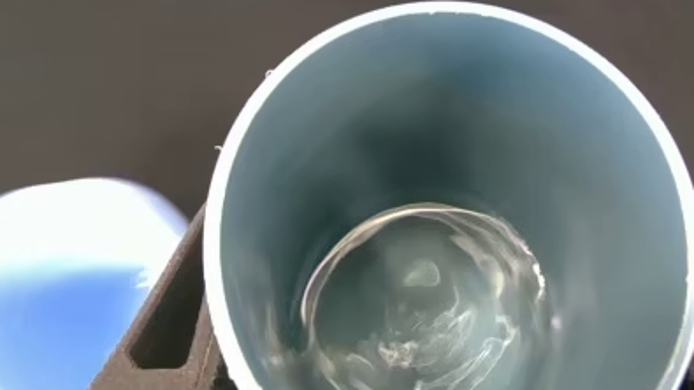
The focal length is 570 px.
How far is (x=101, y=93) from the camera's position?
314 mm

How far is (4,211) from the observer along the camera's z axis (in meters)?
0.185

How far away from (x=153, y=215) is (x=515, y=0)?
21.7 centimetres

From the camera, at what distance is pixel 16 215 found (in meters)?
0.187

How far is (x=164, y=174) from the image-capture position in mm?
294

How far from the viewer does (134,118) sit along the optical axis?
0.306 metres

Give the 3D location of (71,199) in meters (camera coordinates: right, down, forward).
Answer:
(-0.090, 0.002, 0.189)

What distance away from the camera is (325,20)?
0.310 metres

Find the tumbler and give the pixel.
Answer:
(455, 116)

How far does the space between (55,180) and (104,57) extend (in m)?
0.073

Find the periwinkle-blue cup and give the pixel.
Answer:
(30, 315)

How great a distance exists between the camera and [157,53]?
0.317 meters

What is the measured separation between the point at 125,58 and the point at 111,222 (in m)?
0.157

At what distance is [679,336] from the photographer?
0.078m

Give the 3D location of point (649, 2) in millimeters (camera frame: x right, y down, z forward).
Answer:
(156, -99, 288)

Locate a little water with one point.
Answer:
(419,320)
